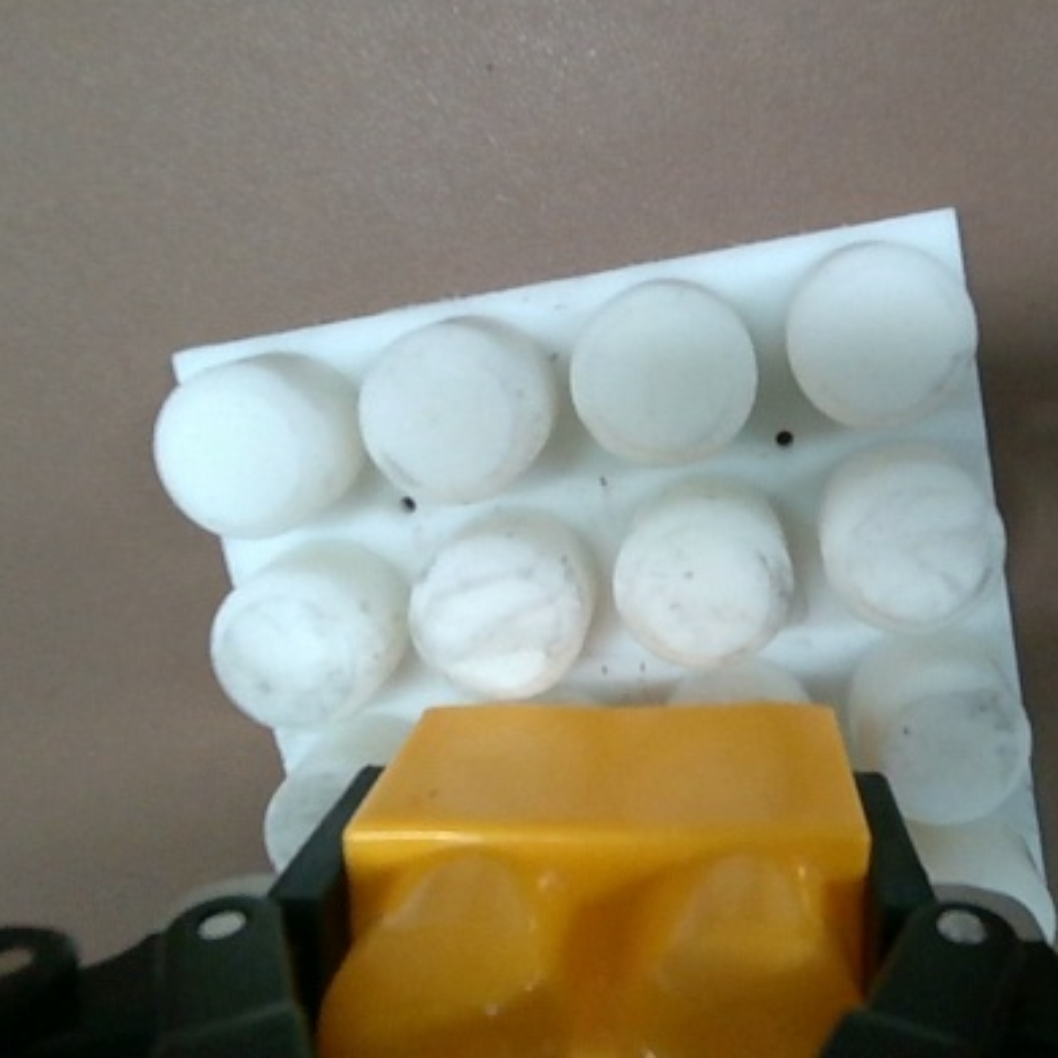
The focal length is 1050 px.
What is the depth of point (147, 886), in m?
0.190
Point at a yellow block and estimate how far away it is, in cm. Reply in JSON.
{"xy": [587, 881], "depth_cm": 11.2}
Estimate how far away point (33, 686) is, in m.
0.183
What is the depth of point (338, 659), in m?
0.161
